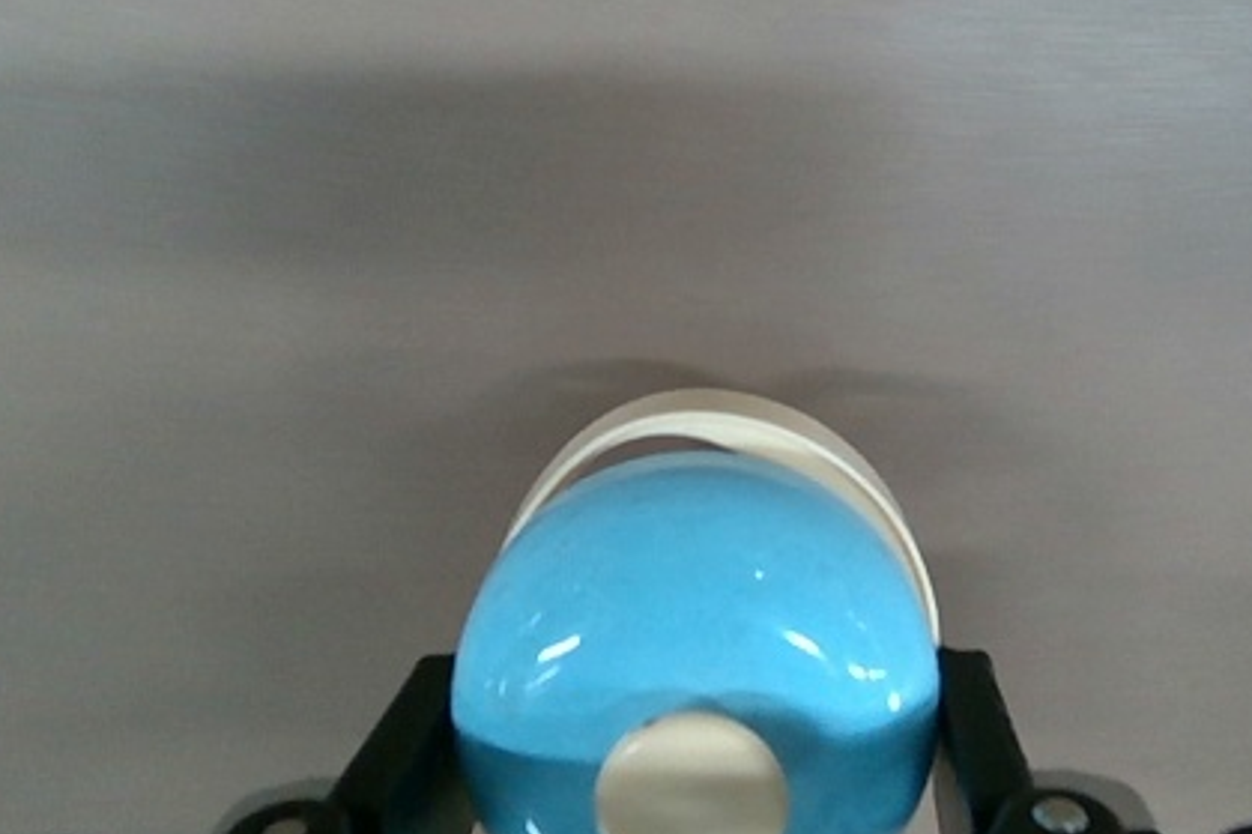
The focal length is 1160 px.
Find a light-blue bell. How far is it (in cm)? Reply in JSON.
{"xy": [694, 677], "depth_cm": 12.0}
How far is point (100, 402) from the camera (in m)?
0.186
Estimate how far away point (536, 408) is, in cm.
18.5
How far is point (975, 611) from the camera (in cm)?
18.9
